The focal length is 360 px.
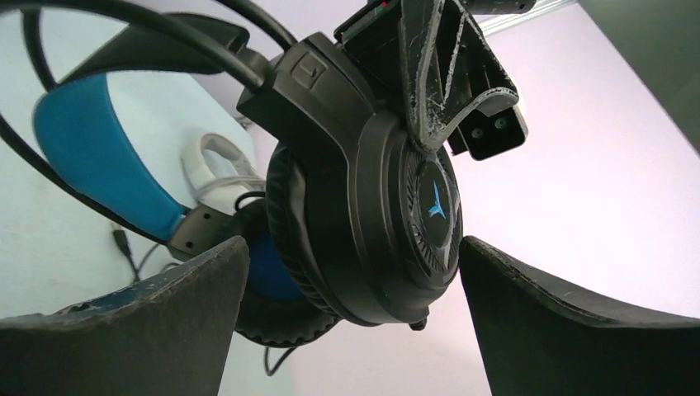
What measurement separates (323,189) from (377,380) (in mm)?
704

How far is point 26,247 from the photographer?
32.5cm

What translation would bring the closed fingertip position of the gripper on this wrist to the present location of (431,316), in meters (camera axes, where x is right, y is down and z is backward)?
(0.164, 0.228, -0.591)

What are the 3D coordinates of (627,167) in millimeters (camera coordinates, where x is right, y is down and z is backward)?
(559, -62, -715)

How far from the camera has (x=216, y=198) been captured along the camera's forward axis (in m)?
0.607

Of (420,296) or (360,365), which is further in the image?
(360,365)

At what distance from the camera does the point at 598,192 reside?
0.713m

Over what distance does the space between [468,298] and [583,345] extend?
0.071 m

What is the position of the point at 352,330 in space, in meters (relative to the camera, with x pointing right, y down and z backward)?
(-0.001, 0.286, -0.768)

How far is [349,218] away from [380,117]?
46 mm

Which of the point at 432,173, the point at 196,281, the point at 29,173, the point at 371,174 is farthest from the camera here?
the point at 29,173

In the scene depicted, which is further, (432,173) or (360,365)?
(360,365)

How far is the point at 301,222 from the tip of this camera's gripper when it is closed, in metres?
0.029

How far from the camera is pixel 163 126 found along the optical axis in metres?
0.582

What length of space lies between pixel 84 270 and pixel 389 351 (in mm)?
565

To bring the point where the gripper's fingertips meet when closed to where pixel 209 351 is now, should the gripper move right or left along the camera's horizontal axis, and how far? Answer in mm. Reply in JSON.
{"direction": "left", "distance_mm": 44}

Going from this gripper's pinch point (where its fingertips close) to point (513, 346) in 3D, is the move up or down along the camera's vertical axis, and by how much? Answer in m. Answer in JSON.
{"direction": "down", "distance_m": 0.023}

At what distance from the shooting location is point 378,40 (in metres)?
0.189

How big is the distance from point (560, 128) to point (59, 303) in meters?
0.896

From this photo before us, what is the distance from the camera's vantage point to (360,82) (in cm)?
14.2

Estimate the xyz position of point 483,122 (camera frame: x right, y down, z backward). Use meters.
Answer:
(0.097, -0.057, -0.264)

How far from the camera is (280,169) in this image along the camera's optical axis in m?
0.134

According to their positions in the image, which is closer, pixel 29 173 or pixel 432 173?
pixel 432 173

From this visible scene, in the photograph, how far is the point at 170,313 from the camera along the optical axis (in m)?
0.087

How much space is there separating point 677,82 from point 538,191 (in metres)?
1.347

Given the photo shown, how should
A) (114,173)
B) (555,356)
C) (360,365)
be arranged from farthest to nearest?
(360,365) > (114,173) > (555,356)

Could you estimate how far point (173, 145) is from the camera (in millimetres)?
596
